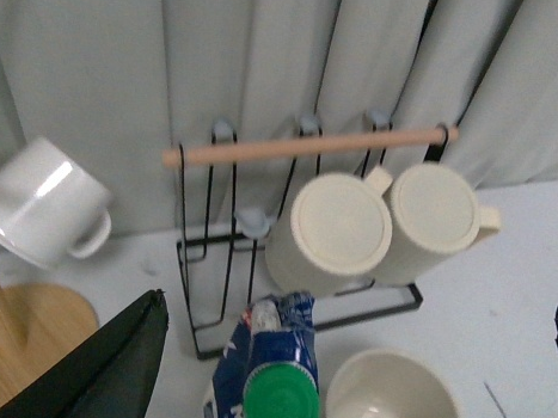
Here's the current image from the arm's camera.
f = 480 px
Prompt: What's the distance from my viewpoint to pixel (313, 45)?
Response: approx. 38.2 centimetres

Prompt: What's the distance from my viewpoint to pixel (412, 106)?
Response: approx. 43.1 centimetres

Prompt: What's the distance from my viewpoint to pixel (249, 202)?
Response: approx. 46.5 centimetres

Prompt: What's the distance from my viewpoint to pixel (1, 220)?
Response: approx. 30.6 centimetres

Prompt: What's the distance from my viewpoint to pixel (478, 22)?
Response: approx. 38.4 centimetres

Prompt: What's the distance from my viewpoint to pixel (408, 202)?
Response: approx. 34.7 centimetres

